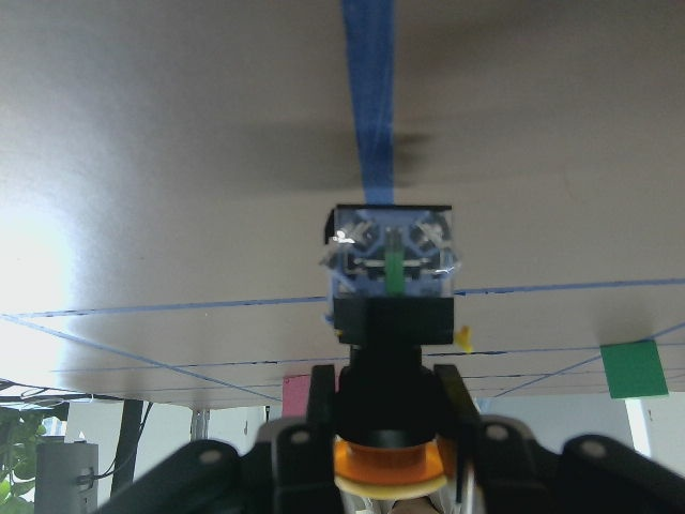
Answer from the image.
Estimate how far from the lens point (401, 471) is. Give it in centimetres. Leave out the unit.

13

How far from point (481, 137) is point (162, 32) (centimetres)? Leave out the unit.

8

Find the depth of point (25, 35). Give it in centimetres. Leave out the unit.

10

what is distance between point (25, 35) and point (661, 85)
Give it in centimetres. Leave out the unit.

14

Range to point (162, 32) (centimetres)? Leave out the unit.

10

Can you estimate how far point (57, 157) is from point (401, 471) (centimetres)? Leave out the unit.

13

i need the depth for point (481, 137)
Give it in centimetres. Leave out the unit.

14

